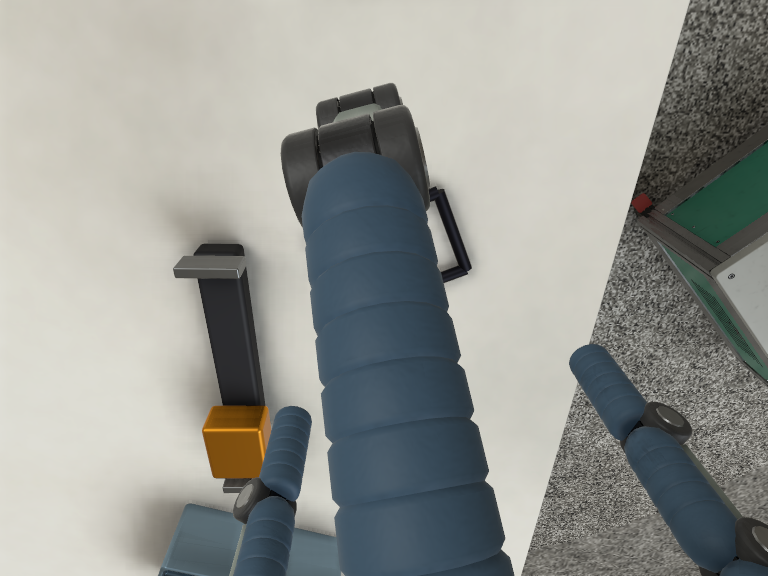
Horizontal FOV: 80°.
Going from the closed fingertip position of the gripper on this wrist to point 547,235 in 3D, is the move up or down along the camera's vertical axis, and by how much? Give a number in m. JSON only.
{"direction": "up", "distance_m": 0.040}

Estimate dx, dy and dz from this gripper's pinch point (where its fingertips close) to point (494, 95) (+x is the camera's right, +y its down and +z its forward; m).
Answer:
(0.039, -0.102, 0.042)

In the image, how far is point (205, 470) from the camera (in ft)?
1.11

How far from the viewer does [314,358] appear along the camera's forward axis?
0.29 meters

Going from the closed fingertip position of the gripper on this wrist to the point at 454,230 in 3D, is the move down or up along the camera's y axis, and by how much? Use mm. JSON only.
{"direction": "up", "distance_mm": 42}

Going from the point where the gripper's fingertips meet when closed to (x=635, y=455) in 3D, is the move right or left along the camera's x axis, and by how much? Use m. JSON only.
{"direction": "right", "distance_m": 0.064}

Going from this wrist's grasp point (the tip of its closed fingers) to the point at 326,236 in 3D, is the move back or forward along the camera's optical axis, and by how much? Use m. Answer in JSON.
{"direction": "back", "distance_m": 0.124}

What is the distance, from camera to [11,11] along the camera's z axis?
0.20m

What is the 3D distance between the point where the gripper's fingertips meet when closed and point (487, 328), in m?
0.12

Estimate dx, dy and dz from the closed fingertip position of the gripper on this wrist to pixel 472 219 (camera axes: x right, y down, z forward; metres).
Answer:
(0.034, -0.048, 0.072)

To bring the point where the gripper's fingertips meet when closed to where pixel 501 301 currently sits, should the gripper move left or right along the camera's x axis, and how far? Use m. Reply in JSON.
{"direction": "right", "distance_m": 0.057}

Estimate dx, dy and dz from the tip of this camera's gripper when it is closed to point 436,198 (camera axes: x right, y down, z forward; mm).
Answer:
(14, -57, 60)

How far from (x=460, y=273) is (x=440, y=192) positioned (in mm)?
48

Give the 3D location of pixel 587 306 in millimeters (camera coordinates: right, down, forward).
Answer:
(123, 11, 277)

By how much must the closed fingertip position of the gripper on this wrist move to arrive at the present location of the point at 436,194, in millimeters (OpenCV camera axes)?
(13, -59, 58)

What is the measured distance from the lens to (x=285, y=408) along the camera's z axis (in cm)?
19.2

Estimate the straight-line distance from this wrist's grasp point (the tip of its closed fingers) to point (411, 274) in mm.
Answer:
128

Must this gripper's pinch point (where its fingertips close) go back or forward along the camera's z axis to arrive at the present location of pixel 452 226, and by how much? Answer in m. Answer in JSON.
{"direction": "forward", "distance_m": 0.067}
